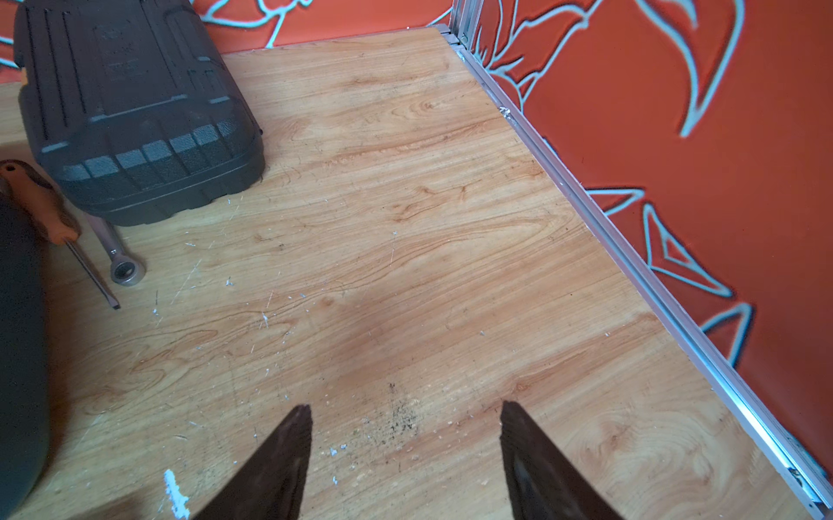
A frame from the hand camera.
Work out how far the gripper fingertips are from the small wrench at (x=126, y=268).
[a] 138.6cm
[b] 79.1cm
[c] 25.8cm
[d] 45.2cm
c
